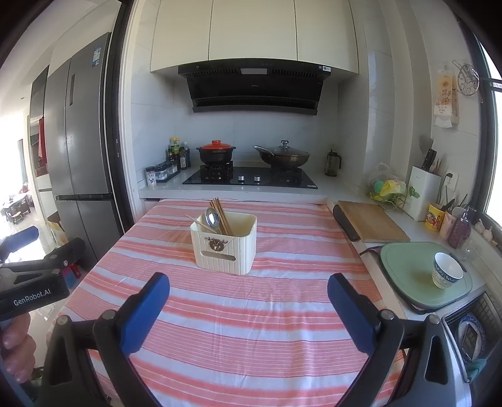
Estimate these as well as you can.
### Which one could be packed into the other's tight-fitting case, the black range hood or the red-lidded pot seen at (x=216, y=152)?
The red-lidded pot

### Which way should a virtual pan shift the view, right or left, so that the wooden cutting board seen at (x=372, y=224) drifts toward the edge?
Left

